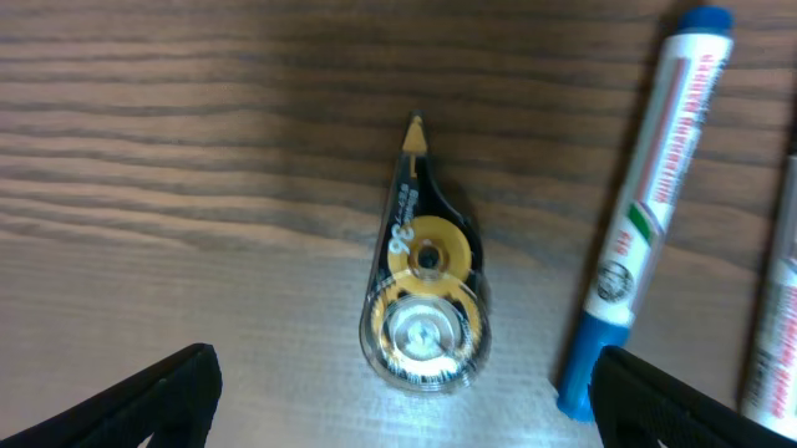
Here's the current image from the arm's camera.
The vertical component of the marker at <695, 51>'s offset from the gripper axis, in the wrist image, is 6.6 cm up.
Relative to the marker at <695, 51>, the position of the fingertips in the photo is lower.
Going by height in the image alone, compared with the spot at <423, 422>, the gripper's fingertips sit higher.
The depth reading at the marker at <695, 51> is 11.9 cm.
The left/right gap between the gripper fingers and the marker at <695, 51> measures 8.8 cm to the right.
